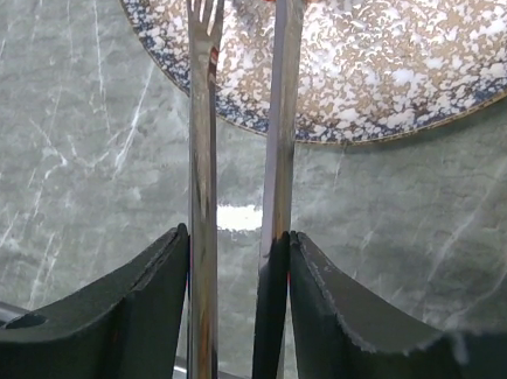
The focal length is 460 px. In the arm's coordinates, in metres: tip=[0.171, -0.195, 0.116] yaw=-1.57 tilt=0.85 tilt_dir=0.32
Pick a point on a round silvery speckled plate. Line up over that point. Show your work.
Round silvery speckled plate: pixel (457, 1)
Going straight down, the gripper lands at: (315, 201)
Offset right in the image ≈ 0.068 m
Offset up in the image ≈ 0.098 m
Image right, in the arm's axes = (cos(yaw), sin(yaw)) = (cos(-1.57), sin(-1.57)) = (0.001, -1.000)
Image up, in the arm's axes = (-sin(yaw), cos(yaw)) = (1.000, 0.001)
Move = offset right · image right + offset up · image up = 0.068 · (0.001, -1.000) + 0.098 · (1.000, 0.001) = (0.098, -0.068) m
New position = tip + move = (0.171, -0.195) + (0.098, -0.068) = (0.269, -0.263) m
Length of the move = √(0.098² + (-0.068)²) = 0.119 m
Lined up already (within 0.02 m)? 0.119 ≥ 0.02, so no
